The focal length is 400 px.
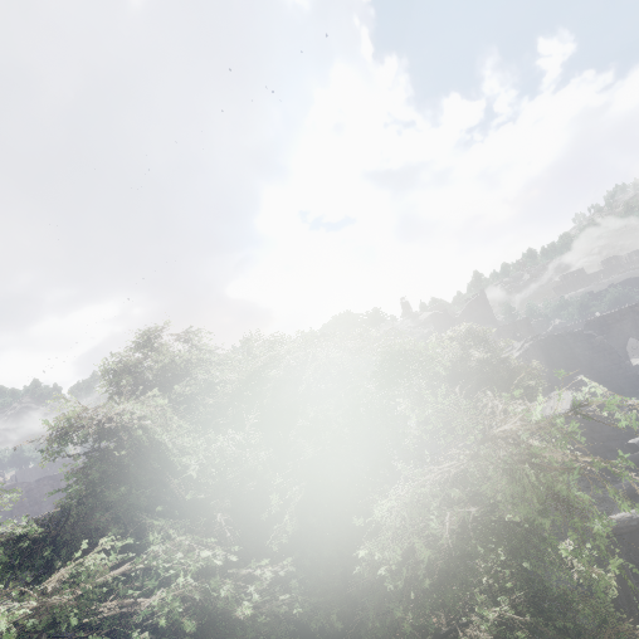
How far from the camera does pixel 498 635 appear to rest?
4.16 meters

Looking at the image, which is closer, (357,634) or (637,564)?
(357,634)

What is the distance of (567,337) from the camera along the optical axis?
3336 centimetres

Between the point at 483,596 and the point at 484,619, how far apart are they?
285 millimetres

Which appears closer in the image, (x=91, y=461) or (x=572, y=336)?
(x=91, y=461)

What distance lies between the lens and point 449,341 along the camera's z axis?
17.5 m

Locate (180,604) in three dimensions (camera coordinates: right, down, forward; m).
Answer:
(-0.96, 2.00, 2.77)

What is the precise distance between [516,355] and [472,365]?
50.2ft

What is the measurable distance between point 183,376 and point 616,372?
35.5 m

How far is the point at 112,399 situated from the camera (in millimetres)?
7916

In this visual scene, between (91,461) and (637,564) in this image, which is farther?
(637,564)

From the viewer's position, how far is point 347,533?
4628mm

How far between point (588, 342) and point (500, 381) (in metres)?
20.5

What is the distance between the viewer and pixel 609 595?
13.8ft

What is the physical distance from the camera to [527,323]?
6715 cm

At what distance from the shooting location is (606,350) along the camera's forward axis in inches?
1244

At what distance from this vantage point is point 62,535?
13.0ft

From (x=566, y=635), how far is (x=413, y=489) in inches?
147

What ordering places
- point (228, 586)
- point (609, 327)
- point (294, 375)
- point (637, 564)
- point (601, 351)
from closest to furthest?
point (228, 586), point (294, 375), point (637, 564), point (601, 351), point (609, 327)

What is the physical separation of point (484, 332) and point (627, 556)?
377 inches

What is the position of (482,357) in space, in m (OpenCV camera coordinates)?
(6.72, 1.63, 16.22)

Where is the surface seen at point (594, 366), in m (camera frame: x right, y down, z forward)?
(22.78, 3.99, 32.26)

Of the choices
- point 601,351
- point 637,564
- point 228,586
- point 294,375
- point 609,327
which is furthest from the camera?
point 609,327
